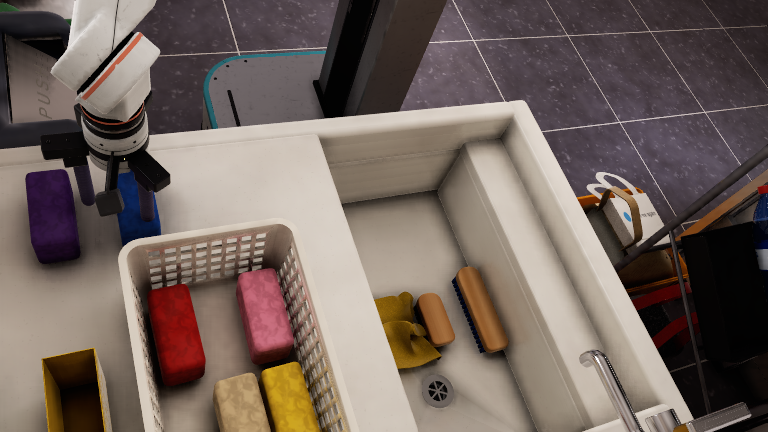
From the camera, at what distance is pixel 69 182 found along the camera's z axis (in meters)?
0.834

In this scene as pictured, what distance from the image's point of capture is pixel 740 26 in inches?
119.18

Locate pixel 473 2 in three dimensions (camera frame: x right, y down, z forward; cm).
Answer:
(36.3, -86.5, 257.9)

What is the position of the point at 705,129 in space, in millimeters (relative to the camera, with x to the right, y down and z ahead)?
(1292, -347, 2556)

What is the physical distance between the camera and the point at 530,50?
2518 mm

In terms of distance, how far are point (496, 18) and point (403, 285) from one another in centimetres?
168.8

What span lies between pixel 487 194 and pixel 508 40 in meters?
1.524

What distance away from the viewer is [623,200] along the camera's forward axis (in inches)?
63.91

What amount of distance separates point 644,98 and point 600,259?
1.725 meters

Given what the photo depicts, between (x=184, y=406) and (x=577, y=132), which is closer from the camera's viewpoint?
(x=184, y=406)

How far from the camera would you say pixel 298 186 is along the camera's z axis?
3.224ft

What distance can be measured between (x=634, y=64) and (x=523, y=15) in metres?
0.509

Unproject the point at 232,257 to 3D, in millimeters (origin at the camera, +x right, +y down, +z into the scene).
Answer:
(-213, 58, 893)

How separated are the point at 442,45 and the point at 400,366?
5.173 feet

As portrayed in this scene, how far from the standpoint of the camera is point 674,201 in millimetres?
2296

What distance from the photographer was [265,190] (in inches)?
37.93

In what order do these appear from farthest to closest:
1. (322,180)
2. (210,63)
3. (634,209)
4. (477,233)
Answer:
(210,63)
(634,209)
(477,233)
(322,180)

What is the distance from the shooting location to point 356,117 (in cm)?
108.5

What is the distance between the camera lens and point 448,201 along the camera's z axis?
1307mm

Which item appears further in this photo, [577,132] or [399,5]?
[577,132]

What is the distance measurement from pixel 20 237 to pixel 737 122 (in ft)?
8.799

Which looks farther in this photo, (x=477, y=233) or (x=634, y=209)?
(x=634, y=209)

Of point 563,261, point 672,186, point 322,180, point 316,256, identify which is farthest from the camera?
point 672,186
